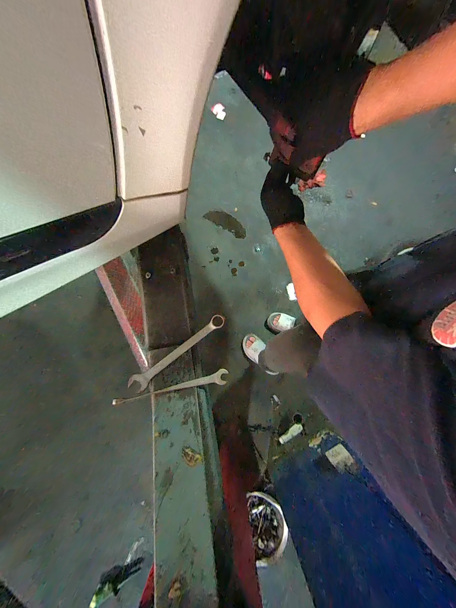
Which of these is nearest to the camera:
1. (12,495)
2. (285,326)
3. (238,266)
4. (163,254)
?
(163,254)

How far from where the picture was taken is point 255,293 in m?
1.510

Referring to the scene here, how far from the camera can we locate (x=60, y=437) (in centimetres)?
71.5

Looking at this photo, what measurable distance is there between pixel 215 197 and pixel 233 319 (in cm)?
94.2

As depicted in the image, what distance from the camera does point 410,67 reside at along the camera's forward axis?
0.230 m

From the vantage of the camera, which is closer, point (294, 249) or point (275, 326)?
point (294, 249)

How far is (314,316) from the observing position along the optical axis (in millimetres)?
352

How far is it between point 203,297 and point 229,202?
780 mm

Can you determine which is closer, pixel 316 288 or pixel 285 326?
pixel 316 288

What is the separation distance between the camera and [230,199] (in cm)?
162.2

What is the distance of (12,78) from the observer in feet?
1.074

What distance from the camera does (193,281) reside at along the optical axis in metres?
1.470

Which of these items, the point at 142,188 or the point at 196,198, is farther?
the point at 196,198

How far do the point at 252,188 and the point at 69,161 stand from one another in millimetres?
1418

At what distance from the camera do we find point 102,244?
34.3 centimetres

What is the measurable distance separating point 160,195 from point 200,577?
0.513m

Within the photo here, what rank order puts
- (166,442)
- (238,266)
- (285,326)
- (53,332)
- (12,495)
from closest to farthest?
1. (166,442)
2. (12,495)
3. (53,332)
4. (285,326)
5. (238,266)

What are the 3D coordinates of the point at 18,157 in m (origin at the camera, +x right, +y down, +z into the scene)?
(-0.388, -0.271, 0.391)

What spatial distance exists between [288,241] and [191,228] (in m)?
1.306

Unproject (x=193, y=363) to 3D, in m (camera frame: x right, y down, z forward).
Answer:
(-0.064, 0.112, 0.395)

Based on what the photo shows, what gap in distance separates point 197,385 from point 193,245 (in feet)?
4.325

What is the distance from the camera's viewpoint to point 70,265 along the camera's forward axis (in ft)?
1.133

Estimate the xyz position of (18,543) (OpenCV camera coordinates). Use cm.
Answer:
(-48.1, 55.1, 48.5)
